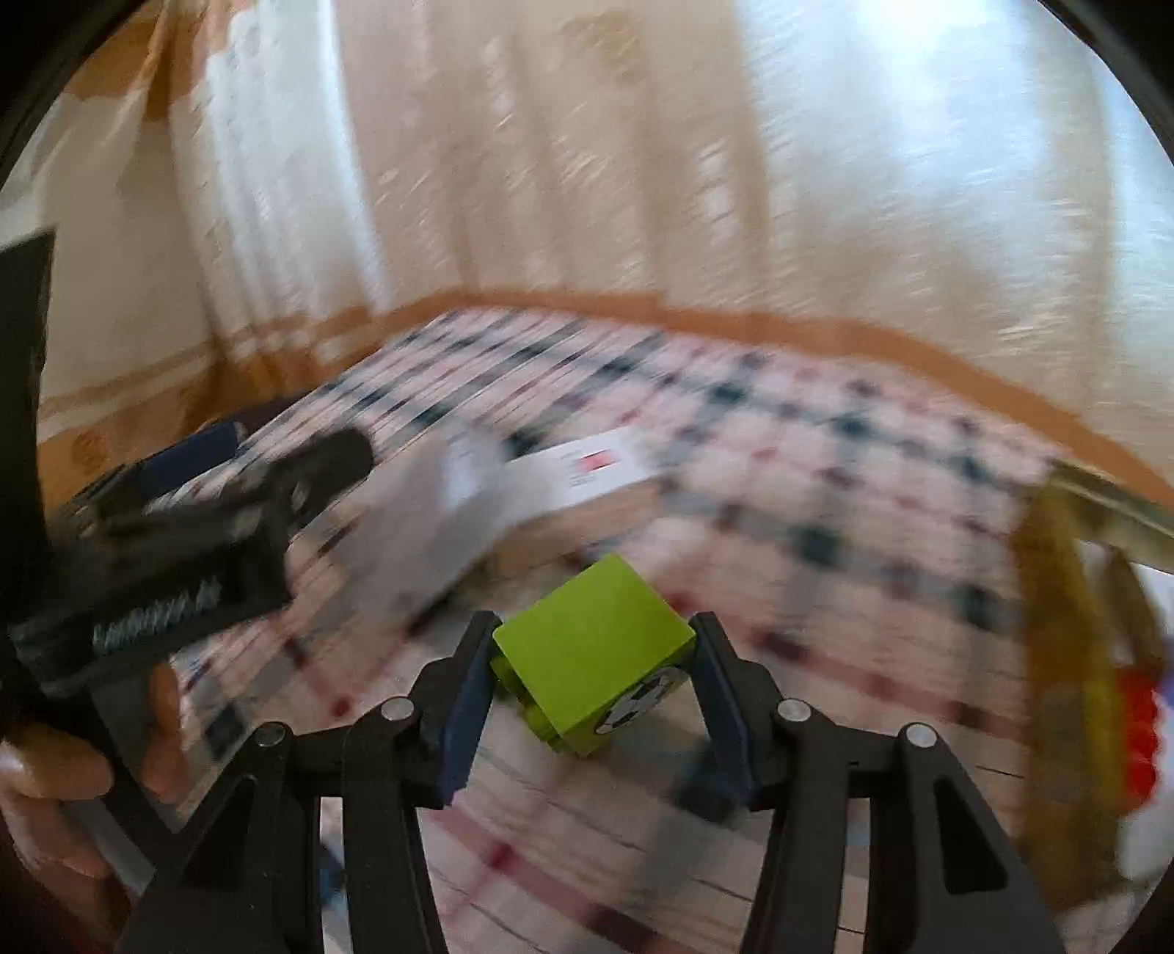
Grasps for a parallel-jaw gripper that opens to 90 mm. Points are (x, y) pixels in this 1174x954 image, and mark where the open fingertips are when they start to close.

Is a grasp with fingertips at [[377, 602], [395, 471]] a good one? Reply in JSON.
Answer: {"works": false, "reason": "slips"}

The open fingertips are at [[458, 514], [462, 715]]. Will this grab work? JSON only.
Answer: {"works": false, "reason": "finger_hits_object"}

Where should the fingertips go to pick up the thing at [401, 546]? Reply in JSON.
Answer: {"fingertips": [[366, 507], [514, 575]]}

